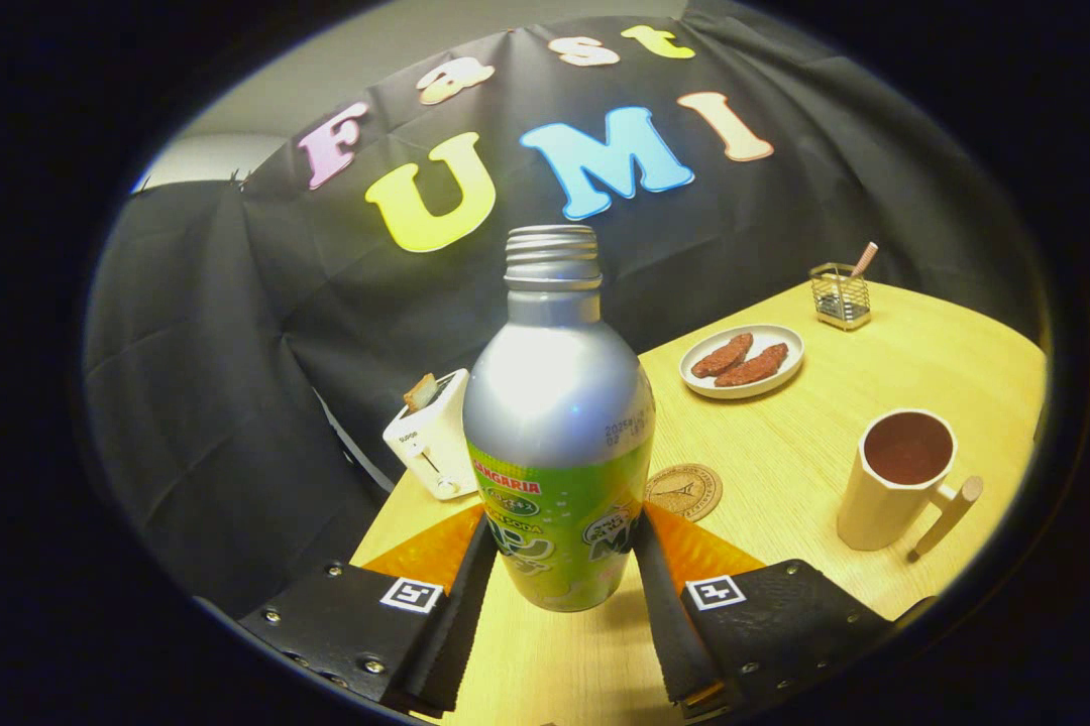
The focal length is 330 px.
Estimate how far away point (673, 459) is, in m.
0.365
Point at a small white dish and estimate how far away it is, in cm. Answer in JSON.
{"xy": [769, 334], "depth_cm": 49.0}
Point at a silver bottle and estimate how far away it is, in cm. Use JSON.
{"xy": [558, 409], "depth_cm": 8.3}
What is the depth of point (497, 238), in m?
0.655
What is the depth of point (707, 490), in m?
0.296
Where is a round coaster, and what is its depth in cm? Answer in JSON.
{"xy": [683, 487], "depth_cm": 31.5}
